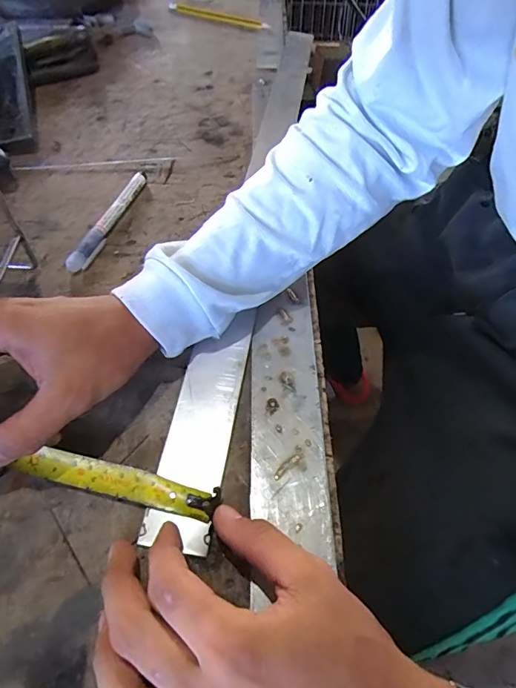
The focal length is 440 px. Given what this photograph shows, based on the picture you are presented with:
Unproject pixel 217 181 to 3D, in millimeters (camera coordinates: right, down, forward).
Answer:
(-42, -168, 452)

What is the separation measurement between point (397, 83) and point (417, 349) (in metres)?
0.25

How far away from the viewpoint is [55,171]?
452 mm

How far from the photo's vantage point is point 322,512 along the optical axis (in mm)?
259

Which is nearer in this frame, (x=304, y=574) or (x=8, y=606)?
(x=304, y=574)

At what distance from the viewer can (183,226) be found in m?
0.41

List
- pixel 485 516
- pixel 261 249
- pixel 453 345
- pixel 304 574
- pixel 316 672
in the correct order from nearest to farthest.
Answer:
pixel 316 672 < pixel 304 574 < pixel 261 249 < pixel 485 516 < pixel 453 345

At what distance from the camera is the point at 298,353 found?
0.33 m

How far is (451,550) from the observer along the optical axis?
13.30 inches

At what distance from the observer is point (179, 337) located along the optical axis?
0.942 feet

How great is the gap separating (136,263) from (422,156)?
0.786 feet

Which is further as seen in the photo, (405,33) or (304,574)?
(405,33)

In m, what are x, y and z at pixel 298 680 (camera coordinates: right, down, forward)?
(0.016, 0.129, 0.168)

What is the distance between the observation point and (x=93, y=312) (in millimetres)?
262

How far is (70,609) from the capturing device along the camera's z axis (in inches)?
8.98

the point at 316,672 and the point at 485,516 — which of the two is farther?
the point at 485,516

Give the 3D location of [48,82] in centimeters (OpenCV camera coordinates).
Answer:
(-26.8, -33.5, 56.1)

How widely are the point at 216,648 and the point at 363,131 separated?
0.31 metres

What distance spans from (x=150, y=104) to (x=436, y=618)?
60.6 cm

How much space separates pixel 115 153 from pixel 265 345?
306 mm

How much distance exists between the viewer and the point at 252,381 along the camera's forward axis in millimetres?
307

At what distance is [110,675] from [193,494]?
88 millimetres

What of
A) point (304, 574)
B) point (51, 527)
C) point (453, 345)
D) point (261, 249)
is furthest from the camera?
point (453, 345)
